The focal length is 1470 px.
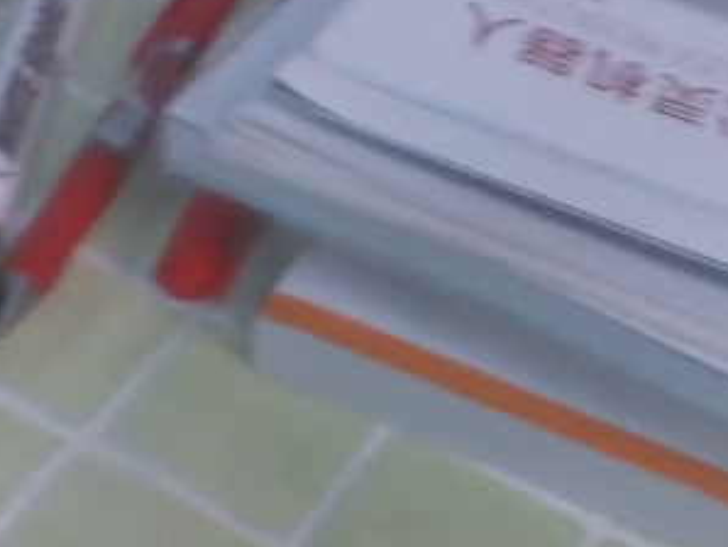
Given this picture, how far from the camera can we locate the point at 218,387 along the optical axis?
0.297 metres

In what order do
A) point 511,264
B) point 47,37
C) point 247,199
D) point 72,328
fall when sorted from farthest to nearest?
1. point 47,37
2. point 72,328
3. point 247,199
4. point 511,264

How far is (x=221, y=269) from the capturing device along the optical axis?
31.1 cm

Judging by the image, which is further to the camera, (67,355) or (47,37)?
(47,37)

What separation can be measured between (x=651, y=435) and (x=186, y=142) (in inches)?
4.08

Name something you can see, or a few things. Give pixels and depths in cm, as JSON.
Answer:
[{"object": "pens", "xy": [18, 118], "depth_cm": 32.5}]

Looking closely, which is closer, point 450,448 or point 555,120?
point 555,120

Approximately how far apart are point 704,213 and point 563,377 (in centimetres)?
4.4

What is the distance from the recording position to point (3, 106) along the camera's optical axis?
325 mm

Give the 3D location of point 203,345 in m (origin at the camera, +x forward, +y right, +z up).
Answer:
(0.304, -0.033, -0.015)

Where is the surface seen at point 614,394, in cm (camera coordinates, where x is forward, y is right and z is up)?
(27.6, 4.7, -2.3)

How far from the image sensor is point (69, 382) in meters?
0.295

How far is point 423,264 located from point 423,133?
0.024 meters

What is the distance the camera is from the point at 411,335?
0.937 feet

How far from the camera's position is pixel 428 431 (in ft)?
0.951

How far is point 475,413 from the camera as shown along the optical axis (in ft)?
0.928

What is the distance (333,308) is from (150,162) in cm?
7.0

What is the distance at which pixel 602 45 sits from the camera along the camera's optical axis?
281 millimetres
